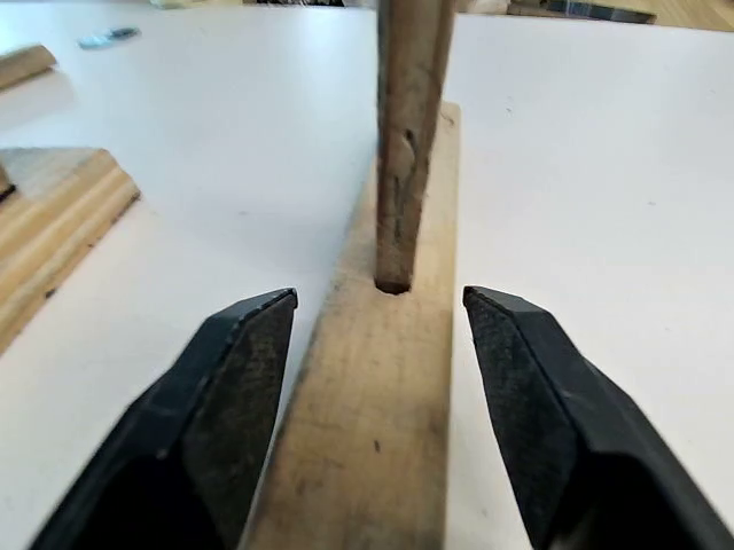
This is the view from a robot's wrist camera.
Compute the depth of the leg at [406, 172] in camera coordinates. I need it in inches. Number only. 3.0
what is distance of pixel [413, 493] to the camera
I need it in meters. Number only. 0.074
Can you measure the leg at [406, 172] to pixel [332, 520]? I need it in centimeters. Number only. 7.5
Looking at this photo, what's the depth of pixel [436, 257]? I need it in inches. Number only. 4.6
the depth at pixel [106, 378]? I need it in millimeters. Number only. 108
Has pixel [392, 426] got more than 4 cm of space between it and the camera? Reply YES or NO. YES
